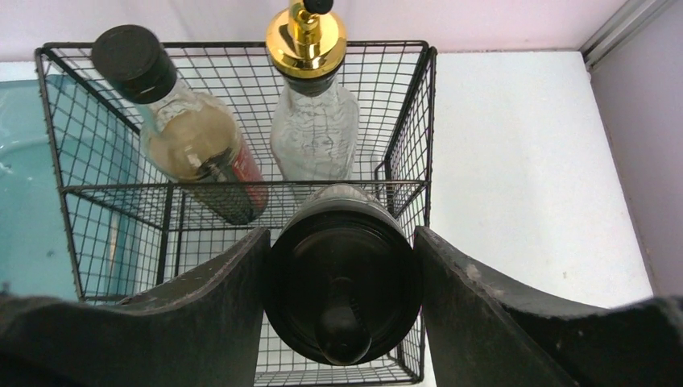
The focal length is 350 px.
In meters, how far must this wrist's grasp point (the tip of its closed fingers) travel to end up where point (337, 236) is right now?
0.026

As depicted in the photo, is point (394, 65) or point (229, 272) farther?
point (394, 65)

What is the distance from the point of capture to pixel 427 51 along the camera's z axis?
0.769ft

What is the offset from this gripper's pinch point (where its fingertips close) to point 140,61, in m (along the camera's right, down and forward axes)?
(-0.093, -0.078, 0.008)

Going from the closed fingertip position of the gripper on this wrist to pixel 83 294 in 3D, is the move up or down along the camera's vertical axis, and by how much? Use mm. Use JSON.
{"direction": "down", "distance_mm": 56}

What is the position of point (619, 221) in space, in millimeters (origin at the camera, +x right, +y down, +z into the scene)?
(358, 34, 445)

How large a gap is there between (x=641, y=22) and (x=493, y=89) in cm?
19.9

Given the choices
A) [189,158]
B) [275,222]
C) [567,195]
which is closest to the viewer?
[189,158]

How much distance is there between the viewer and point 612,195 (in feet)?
1.491

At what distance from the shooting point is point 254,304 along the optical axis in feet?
0.386

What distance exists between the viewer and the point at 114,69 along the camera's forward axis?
156mm

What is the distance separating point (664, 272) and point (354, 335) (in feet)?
1.731

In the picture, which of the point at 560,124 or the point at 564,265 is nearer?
the point at 564,265

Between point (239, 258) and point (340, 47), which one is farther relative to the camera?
point (340, 47)

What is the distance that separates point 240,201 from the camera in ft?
1.041

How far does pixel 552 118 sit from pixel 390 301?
477 mm

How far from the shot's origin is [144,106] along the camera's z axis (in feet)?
0.584

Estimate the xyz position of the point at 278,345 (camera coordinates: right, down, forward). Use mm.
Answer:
(-74, 168, 387)

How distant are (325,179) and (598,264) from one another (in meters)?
0.391

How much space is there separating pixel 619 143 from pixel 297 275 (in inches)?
22.44

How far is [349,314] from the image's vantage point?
0.100m

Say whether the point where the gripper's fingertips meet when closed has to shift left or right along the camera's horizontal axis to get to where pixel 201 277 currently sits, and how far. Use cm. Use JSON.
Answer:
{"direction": "left", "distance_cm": 3.7}

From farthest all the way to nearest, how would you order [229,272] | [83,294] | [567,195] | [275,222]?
1. [567,195]
2. [275,222]
3. [83,294]
4. [229,272]

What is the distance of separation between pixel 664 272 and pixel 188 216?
0.596m

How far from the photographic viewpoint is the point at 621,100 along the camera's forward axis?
0.494m

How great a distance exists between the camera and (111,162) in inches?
16.71

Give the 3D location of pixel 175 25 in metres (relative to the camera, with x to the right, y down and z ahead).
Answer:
(-0.215, -0.216, 0.437)
